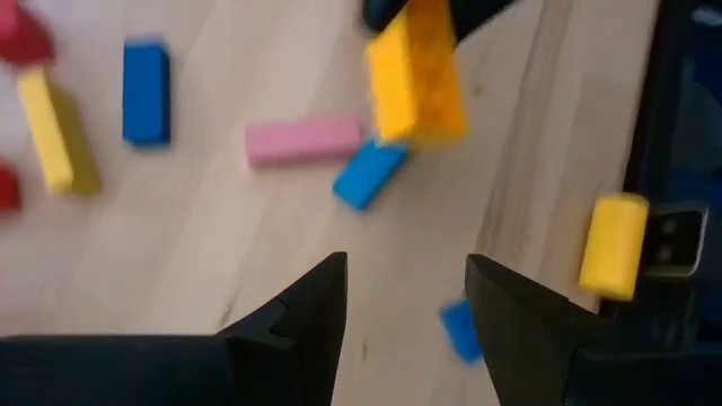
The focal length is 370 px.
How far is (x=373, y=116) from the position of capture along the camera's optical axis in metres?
0.26

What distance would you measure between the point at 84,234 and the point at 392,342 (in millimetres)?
205

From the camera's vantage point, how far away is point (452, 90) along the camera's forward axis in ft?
0.47

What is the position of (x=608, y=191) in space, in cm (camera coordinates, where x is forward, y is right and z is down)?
(26.5, 17.9, -1.1)

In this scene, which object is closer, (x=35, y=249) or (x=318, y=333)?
(x=318, y=333)

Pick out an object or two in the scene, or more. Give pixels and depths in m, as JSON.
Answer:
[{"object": "pink bar", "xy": [304, 138], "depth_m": 0.237}, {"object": "long yellow bar", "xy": [46, 128], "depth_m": 0.214}, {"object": "darker blue block", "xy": [146, 77], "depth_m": 0.236}, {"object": "light blue bar", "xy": [369, 175], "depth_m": 0.235}]

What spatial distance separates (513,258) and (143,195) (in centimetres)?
24.9

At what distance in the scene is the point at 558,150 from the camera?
0.878 ft

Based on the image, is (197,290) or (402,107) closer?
(402,107)

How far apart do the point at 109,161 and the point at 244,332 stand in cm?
23.5

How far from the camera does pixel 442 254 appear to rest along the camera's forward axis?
244 mm

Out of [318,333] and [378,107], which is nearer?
[318,333]

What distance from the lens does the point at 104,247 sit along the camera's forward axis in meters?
0.23

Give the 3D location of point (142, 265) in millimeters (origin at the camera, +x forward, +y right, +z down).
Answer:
(226, -138, 37)

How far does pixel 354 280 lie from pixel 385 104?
0.13 metres

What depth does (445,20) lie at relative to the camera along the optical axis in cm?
14.7

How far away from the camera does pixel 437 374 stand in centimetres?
22.9

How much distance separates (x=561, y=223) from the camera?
256 mm
